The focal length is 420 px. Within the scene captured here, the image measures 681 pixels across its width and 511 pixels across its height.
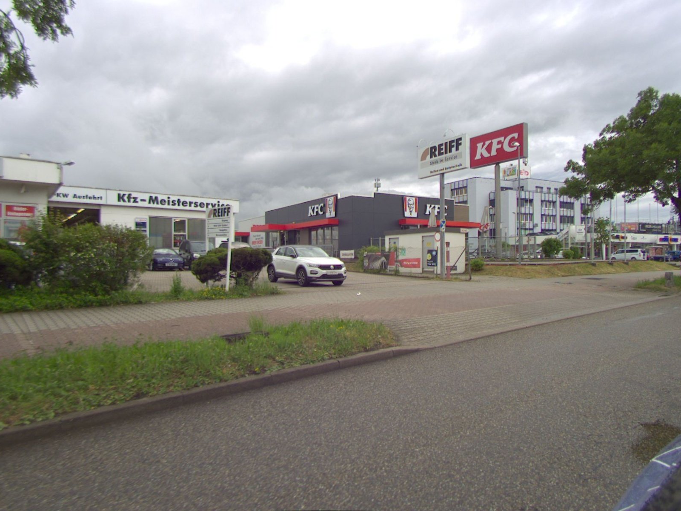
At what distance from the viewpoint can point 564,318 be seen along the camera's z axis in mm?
9679

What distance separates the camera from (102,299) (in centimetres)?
956

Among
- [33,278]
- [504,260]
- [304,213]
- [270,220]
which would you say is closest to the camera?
[33,278]

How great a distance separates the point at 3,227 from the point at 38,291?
10.6 m

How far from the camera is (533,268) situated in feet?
83.5

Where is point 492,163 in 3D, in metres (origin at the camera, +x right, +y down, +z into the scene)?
(15.20, -8.86, 42.89)

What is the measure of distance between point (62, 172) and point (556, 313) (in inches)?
766

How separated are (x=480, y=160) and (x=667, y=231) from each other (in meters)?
59.7

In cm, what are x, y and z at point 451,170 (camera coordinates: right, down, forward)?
(512, -377, 1958)

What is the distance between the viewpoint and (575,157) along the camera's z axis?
824 inches

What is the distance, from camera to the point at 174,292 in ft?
36.4

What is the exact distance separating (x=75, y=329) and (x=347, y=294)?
7552 mm

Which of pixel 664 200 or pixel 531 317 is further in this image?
pixel 664 200

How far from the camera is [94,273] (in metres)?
9.86

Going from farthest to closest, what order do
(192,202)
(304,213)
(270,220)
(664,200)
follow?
(270,220) → (304,213) → (192,202) → (664,200)

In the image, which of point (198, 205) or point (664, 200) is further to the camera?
point (198, 205)

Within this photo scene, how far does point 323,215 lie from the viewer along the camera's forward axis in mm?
39676

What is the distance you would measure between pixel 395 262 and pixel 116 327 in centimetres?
1778

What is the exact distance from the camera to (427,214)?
40.3 meters

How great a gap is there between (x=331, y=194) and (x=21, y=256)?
99.7 ft

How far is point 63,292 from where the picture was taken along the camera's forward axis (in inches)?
372

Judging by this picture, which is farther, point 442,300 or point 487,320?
point 442,300

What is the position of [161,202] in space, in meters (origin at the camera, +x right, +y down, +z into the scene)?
(-11.42, -3.27, 26.55)
